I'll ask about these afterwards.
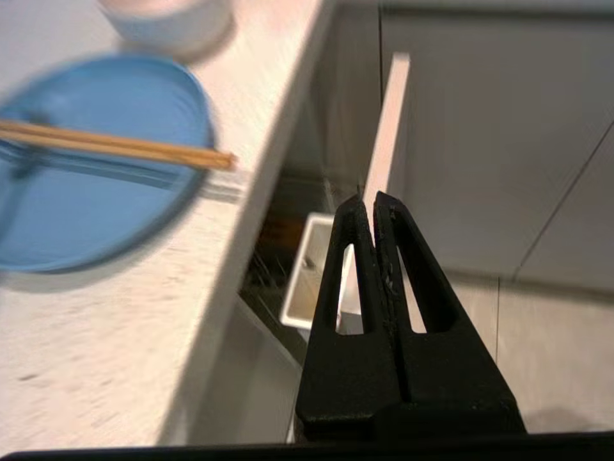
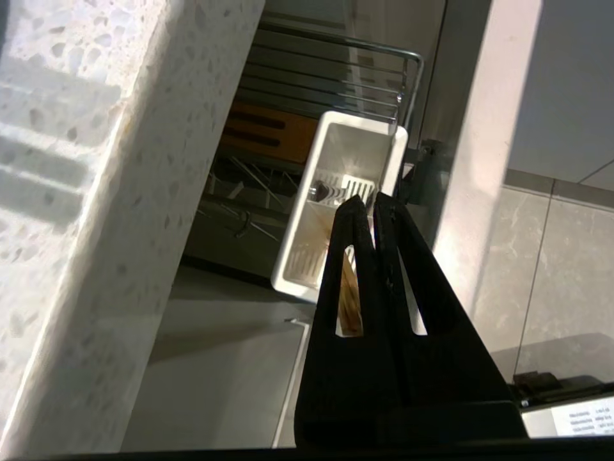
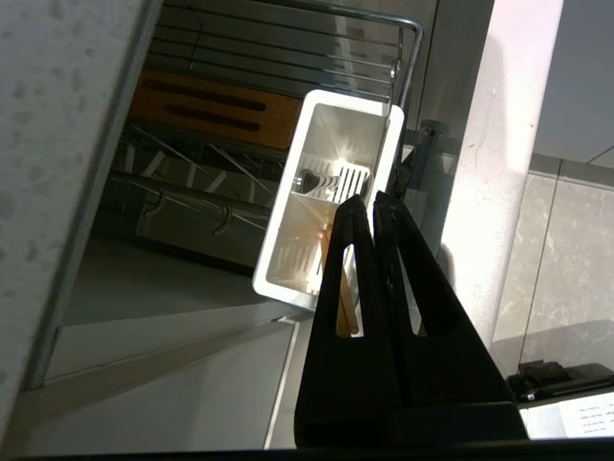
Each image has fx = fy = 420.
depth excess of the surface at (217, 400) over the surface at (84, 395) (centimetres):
12.8
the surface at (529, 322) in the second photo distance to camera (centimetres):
80.3
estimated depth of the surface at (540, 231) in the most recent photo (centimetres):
76.8
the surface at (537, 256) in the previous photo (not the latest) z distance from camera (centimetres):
80.6
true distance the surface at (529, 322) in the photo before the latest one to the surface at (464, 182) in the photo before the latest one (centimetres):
81.4
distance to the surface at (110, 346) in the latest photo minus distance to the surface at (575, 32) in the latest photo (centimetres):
-20.6
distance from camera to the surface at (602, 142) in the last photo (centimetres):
62.0
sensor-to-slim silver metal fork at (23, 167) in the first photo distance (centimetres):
35.6
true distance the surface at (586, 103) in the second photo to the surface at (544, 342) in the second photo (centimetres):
49.9
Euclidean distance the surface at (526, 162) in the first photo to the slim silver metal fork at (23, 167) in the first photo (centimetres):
65.1
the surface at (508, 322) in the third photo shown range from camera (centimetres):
78.2
